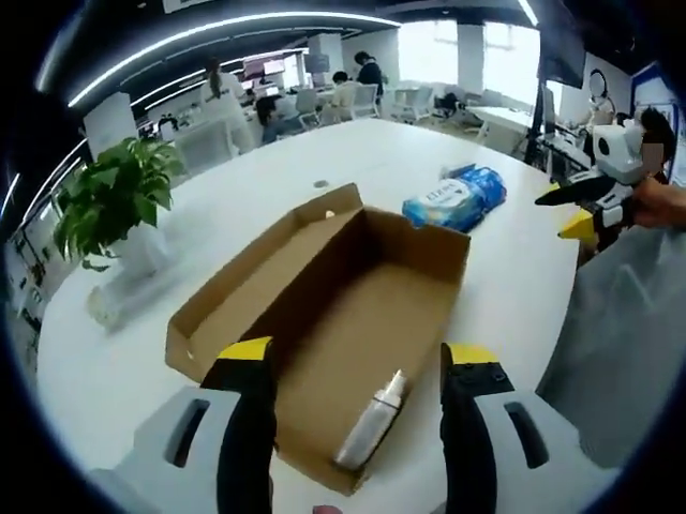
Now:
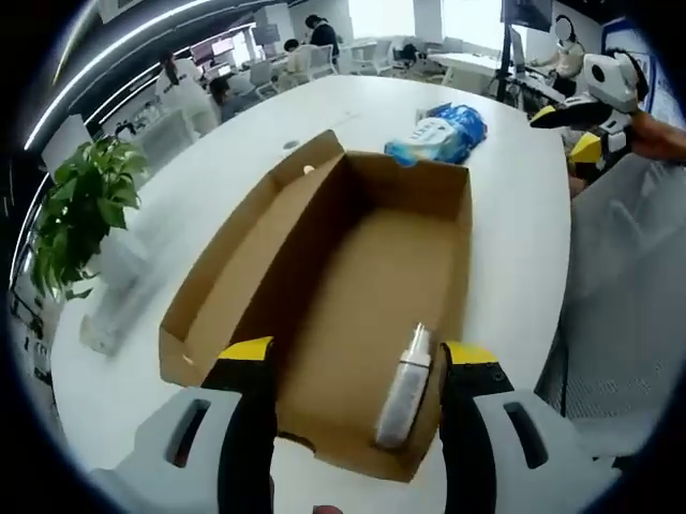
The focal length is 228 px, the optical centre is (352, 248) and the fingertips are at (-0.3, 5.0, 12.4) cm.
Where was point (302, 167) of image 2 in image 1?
[325, 211]
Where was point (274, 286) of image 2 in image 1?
[278, 314]
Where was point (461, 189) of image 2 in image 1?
[461, 255]
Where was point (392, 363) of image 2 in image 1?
[367, 398]
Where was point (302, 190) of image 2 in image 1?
[320, 233]
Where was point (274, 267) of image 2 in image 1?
[282, 297]
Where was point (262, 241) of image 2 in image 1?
[275, 271]
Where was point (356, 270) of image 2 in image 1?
[354, 315]
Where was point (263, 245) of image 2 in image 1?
[275, 275]
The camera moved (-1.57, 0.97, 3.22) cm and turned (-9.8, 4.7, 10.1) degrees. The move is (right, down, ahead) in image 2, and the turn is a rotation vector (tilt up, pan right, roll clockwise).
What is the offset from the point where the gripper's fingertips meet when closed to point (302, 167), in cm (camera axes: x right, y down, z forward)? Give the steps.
In image 1: (325, 211)
Lens distortion: small
Without the rotation = (325, 211) rotated by (9.8, -4.7, -10.1) degrees = (294, 176)
Shift in y = 176 - 167 = 9 px, too small to triangulate
Depth ≈ 31.7 cm
Right of the camera ≈ -7.4 cm
Down from the camera ≈ -11.9 cm
Offset = (right, down, depth) - fingertips = (-7.4, -11.9, 31.7) - (-0.3, 5.0, 12.4) = (-7.1, -16.9, 19.3) cm
If I closed now, would that point be between the fingertips? no
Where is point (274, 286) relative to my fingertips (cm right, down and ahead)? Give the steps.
In image 1: (278, 314)
Lens distortion: small
Without the rotation = (278, 314) rotated by (9.8, -4.7, -10.1) degrees = (269, 288)
Shift in x = 269 - 274 = -5 px, too small to triangulate
Depth ≈ 18.7 cm
Right of the camera ≈ -6.7 cm
Down from the camera ≈ 3.3 cm
Offset = (right, down, depth) - fingertips = (-6.7, 3.3, 18.7) - (-0.3, 5.0, 12.4) = (-6.4, -1.7, 6.3) cm
If I closed now, would that point be between the fingertips? no
